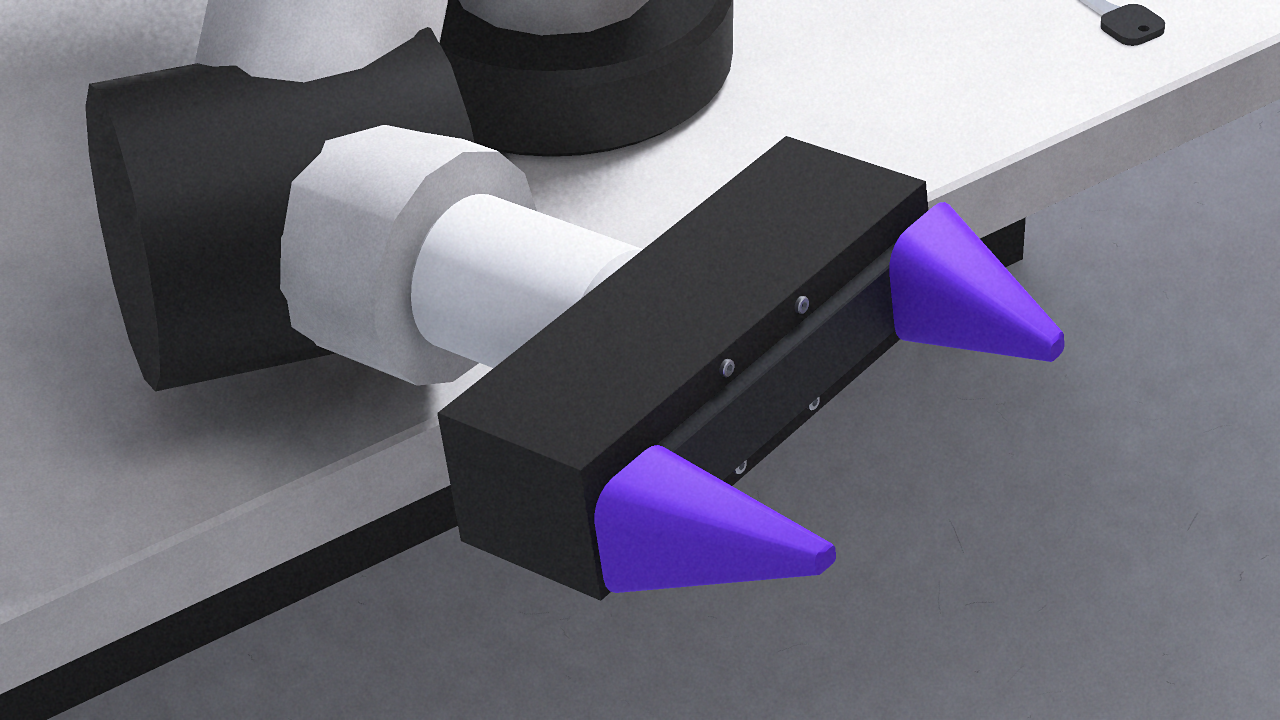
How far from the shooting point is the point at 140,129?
1.100m

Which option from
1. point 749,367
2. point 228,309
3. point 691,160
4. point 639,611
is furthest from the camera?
point 639,611

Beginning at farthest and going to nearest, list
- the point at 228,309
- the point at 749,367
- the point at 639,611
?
the point at 639,611 > the point at 228,309 > the point at 749,367

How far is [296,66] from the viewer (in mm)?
1119

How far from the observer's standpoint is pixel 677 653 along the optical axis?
2233 millimetres

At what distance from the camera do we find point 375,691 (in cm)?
220.9

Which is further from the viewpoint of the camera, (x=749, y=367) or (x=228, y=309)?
(x=228, y=309)

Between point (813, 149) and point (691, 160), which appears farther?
point (691, 160)

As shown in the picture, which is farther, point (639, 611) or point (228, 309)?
point (639, 611)

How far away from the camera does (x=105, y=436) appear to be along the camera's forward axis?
116.6cm

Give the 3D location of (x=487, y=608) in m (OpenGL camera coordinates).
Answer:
(-0.092, -0.149, -2.266)

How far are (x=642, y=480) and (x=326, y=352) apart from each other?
0.188m

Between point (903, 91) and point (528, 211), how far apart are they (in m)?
0.258

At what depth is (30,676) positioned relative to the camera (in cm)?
112.0

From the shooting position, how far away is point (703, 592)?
227.5cm

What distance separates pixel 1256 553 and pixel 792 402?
130.3 centimetres

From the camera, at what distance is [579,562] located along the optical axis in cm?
100.7

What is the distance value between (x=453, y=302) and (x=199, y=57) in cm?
12.7

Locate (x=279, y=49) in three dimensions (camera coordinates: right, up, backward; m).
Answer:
(-0.107, 0.092, -1.121)

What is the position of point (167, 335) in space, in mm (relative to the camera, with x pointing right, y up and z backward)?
(-139, 7, -1104)

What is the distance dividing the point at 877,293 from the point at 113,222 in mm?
244

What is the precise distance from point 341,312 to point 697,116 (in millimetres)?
243

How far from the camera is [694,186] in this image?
126.8 cm
